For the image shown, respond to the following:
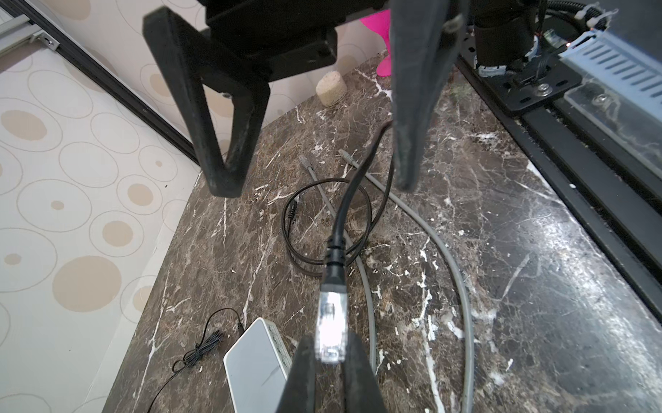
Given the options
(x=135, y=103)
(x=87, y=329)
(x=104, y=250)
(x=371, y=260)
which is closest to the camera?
(x=371, y=260)

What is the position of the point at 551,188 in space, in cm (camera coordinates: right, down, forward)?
(21.0, -1.6, 23.3)

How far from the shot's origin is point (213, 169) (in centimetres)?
11.7

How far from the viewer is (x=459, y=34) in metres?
0.102

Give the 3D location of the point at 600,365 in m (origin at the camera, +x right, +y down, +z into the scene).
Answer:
(0.180, 0.099, 0.164)

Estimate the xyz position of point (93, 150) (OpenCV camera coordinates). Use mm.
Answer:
(-559, -124, 567)

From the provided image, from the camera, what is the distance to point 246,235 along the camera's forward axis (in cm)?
45.0

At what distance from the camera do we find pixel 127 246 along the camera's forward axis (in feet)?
1.844

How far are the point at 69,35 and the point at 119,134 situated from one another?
8.67 inches

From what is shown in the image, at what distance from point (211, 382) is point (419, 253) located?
314 millimetres

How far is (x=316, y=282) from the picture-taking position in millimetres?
315

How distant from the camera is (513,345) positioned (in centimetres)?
19.0

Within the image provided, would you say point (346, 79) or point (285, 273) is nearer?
point (285, 273)

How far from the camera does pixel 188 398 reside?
327 mm

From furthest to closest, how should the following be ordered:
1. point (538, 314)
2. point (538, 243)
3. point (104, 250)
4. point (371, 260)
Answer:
1. point (104, 250)
2. point (371, 260)
3. point (538, 243)
4. point (538, 314)

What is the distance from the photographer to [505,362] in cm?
18.7

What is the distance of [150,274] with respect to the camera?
584 mm

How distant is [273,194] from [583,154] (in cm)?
42.8

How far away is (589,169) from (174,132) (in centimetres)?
90.4

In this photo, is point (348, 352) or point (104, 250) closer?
point (348, 352)

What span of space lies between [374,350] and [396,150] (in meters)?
0.214

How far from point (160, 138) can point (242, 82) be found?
0.754m
